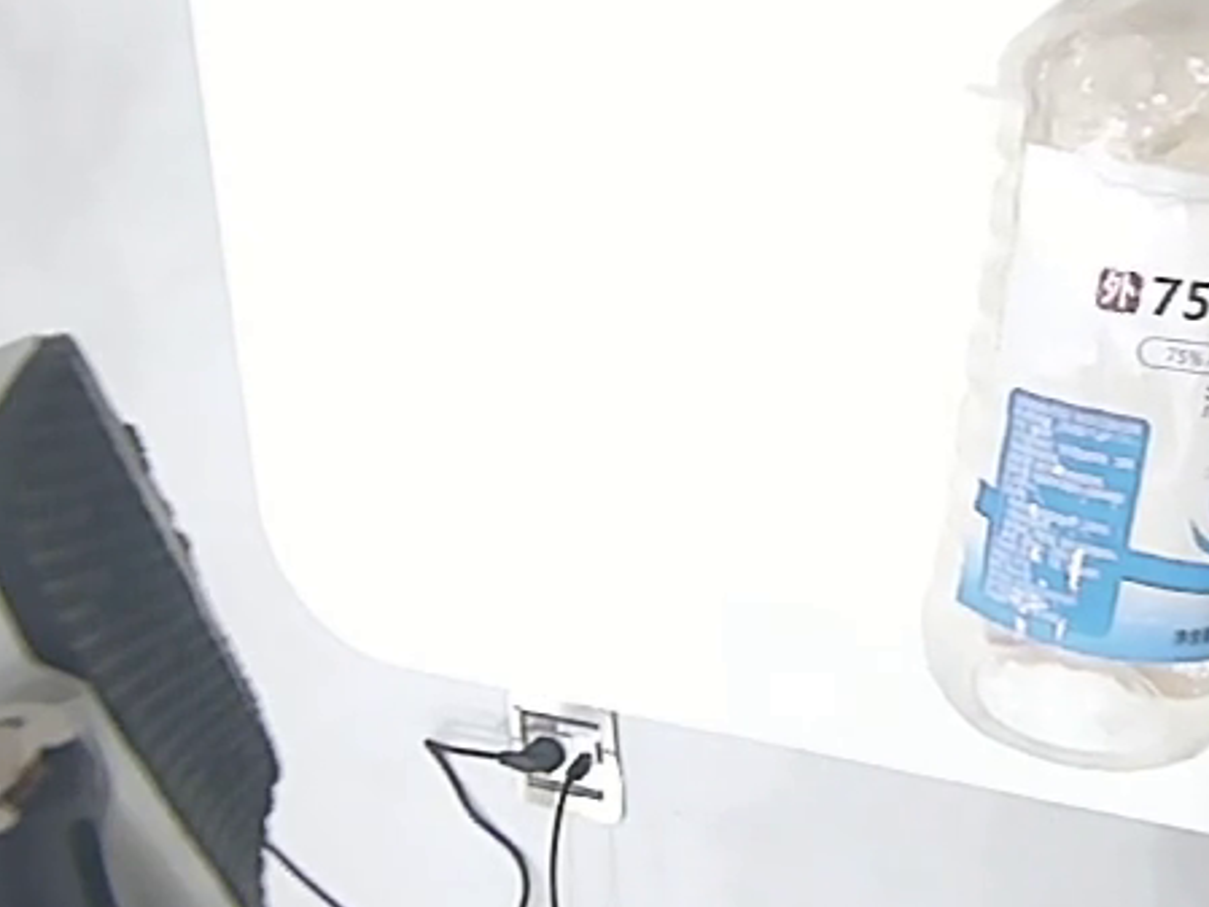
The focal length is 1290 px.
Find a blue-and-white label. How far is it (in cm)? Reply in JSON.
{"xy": [1167, 308], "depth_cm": 21.9}
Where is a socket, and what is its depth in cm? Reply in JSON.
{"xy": [591, 800], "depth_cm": 115.0}
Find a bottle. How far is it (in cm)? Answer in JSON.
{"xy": [1191, 100], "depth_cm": 21.2}
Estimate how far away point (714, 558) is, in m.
0.341
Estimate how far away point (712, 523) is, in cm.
33.8
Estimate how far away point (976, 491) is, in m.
0.248
